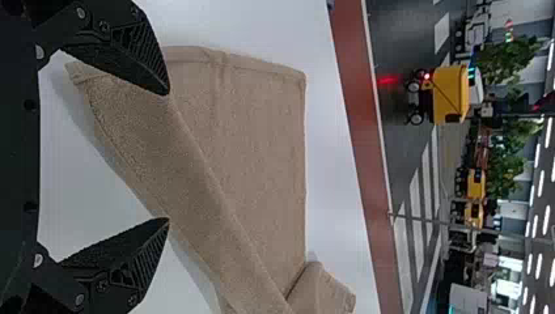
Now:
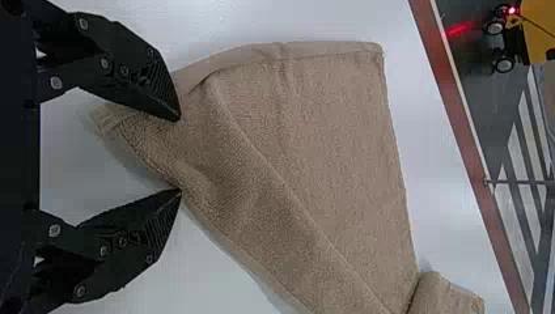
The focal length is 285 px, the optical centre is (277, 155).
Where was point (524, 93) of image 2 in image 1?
[427, 145]
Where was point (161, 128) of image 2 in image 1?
[114, 94]
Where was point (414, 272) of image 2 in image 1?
[302, 260]
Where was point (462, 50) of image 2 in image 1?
[387, 98]
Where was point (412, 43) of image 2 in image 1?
[331, 80]
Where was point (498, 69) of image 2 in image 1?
[411, 121]
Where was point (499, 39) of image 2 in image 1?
[415, 97]
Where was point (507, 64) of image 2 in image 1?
[418, 118]
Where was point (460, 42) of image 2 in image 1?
[386, 91]
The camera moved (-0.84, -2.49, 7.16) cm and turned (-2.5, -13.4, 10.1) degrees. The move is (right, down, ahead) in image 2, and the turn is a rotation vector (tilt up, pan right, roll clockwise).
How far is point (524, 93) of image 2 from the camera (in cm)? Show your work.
Same point in image 1: (427, 145)
Lens distortion: small
Corrected for the turn = (427, 145) rotated by (2.5, 13.4, -10.1) degrees = (520, 92)
Shift in x = 520 - 524 = -4 px, too small to triangulate
Depth: about 456.1 cm
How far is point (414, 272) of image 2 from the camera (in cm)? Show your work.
Same point in image 1: (302, 260)
Lens distortion: small
Corrected for the turn = (302, 260) rotated by (2.5, 13.4, -10.1) degrees = (389, 239)
Shift in y = 239 - 272 = -33 px
Pixels from centre = 239 - 155 = 84 px
Depth = (focal length * move down - pixels from centre * move ahead) / shift = (285 * (-2.49) - 84 * 7.16) / (-33) = (-709.65 - 601.44) / (-33) = -1311.09 / (-33) = 39.7 cm
